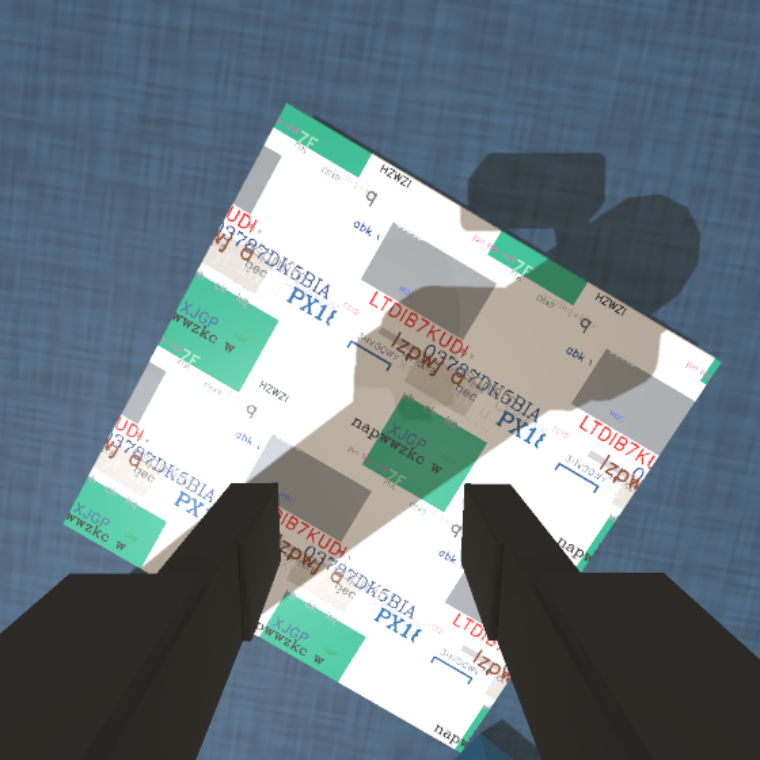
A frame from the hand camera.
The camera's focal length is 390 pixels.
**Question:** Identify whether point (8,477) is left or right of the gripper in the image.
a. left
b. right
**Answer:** a.

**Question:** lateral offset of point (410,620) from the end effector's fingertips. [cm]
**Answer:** 1.7 centimetres to the right

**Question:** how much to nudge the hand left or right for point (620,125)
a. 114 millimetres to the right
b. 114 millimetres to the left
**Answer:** a.

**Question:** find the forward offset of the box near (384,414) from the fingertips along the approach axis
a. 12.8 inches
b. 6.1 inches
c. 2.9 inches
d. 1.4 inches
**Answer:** c.

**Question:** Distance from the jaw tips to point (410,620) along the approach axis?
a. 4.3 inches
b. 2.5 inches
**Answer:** b.

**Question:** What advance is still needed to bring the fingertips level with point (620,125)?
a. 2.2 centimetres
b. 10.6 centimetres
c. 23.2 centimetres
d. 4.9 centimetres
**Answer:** b.

